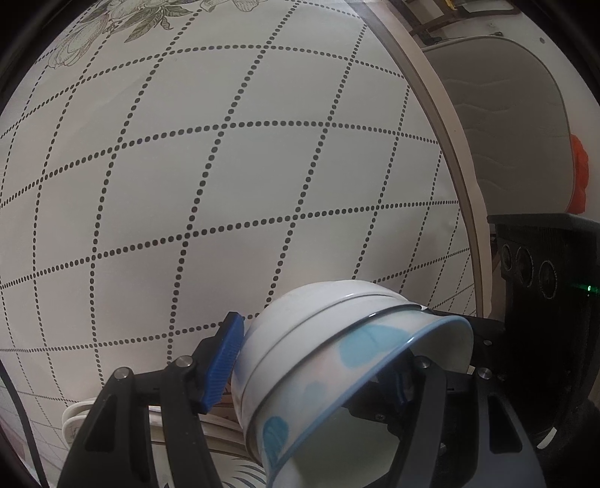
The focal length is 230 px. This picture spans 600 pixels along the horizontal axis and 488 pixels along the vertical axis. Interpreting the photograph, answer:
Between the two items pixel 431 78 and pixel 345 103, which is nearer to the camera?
pixel 345 103

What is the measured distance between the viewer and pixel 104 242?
0.093m

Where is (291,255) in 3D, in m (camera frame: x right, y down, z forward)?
(-0.006, 0.001, 0.140)

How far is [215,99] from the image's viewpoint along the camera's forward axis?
99 millimetres

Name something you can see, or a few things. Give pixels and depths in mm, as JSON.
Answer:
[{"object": "dotted desk", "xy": [225, 169], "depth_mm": 112}]

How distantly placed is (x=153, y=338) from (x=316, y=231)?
0.412 feet

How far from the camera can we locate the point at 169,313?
0.118 m

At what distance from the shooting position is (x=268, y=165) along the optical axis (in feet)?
0.396

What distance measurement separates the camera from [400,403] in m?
0.064

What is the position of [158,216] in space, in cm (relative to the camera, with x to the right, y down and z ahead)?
(-7.6, -2.0, 10.4)

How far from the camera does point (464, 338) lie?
0.097m

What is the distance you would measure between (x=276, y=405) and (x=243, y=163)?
0.382 feet

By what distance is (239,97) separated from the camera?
10.3cm

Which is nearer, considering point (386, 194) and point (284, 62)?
point (284, 62)

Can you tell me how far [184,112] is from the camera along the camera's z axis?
0.095 m

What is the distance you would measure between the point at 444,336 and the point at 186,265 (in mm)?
153

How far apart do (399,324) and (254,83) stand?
0.144 metres

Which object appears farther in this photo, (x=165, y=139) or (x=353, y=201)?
(x=353, y=201)
